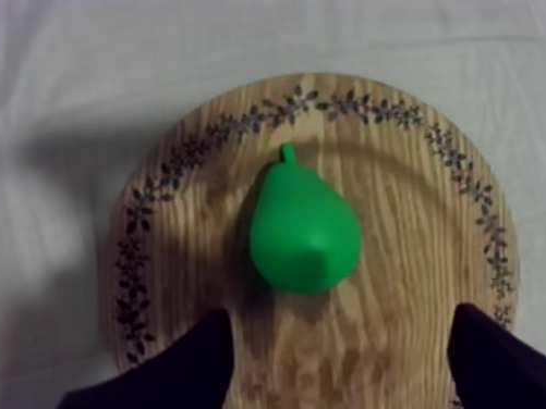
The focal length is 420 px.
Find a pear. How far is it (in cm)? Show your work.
Location: (304, 228)
Opposite edges: (259, 194), (344, 280)
Size in the image = √((344 − 259)² + (280 − 194)²) = 121 px
True size ≈ 7.5 cm
Distance = focal length × true size / size in the image = 420 × 7.5 / 121 = 26.0 cm
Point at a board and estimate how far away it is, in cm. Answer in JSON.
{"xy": [424, 250], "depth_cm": 31.7}
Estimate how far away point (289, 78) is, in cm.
28.3
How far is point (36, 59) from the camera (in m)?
0.248
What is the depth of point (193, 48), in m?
0.279
